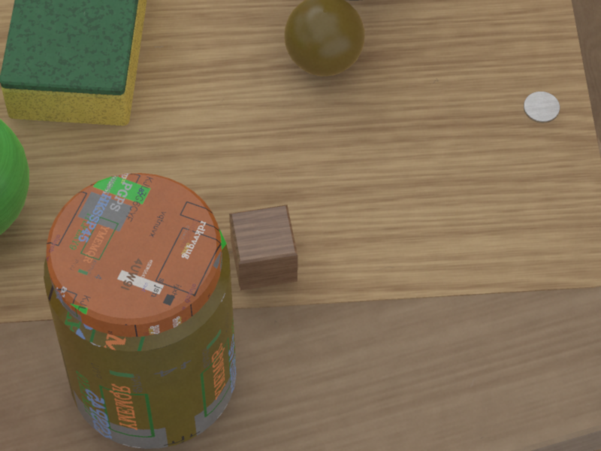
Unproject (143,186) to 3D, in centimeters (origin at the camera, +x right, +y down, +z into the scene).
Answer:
(-6.8, -1.7, 76.4)

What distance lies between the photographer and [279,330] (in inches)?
34.47

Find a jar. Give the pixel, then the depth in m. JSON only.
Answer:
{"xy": [143, 309], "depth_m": 0.734}

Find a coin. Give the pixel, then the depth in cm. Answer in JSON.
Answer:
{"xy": [542, 107], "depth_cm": 94.0}

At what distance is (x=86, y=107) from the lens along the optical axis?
92.0 cm

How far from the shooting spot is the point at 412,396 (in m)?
0.858

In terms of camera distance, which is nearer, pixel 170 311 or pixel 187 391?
pixel 170 311

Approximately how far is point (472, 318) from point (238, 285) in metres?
0.118

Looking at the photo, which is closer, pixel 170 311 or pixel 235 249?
pixel 170 311

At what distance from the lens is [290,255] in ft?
2.832

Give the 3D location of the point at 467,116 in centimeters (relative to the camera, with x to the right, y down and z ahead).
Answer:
(8.9, -5.8, 93.9)

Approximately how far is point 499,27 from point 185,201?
0.916ft

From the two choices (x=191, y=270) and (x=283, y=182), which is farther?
(x=283, y=182)

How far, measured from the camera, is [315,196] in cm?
91.4

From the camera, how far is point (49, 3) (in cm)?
93.2

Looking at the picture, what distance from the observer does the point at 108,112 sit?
0.923 metres

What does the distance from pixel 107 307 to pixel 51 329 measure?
14.8 cm

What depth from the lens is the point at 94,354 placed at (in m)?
0.758

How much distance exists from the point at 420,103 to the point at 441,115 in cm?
1.3
